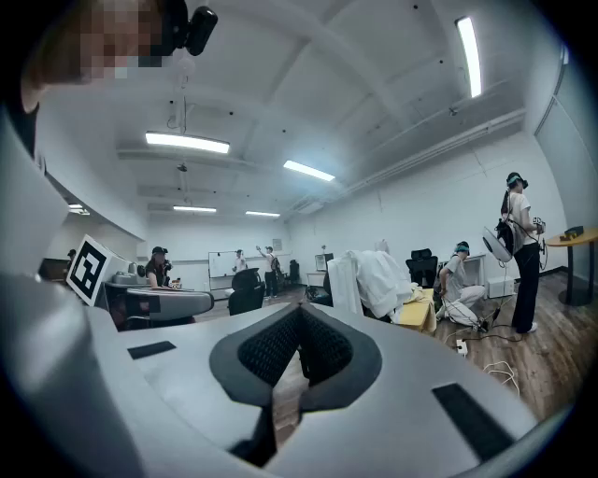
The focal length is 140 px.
Of the surface at (x=224, y=173) and the surface at (x=275, y=284), the one with the larger depth is the surface at (x=275, y=284).
The distance between the lens and the surface at (x=320, y=252) is 518 centimeters.
The distance separating the surface at (x=343, y=300) and the surface at (x=224, y=173) is roughly 404 centimeters.
As far as I can tell, the surface at (x=320, y=200) is 438 centimeters from the camera.
The camera is separated from the surface at (x=408, y=239) by 279 centimeters.
Weighing the surface at (x=343, y=300) against the surface at (x=427, y=218) for camera distance, the nearer is the surface at (x=343, y=300).
The direct distance between the surface at (x=408, y=239) and the surface at (x=275, y=284) works out to 403 centimeters.
